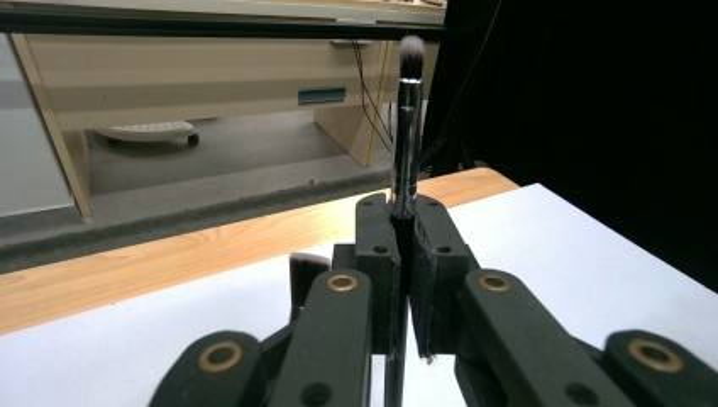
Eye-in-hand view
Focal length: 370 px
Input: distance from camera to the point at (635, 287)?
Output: 424 millimetres
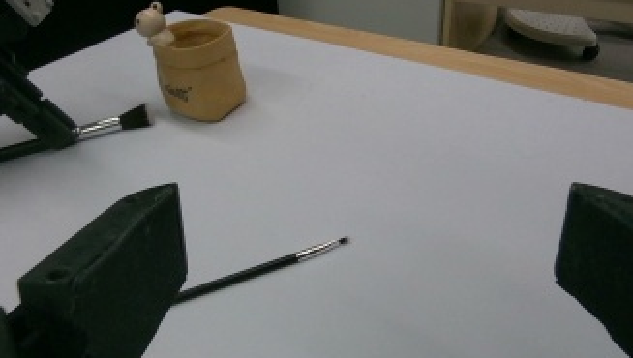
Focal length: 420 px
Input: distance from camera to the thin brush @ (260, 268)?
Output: 267 millimetres
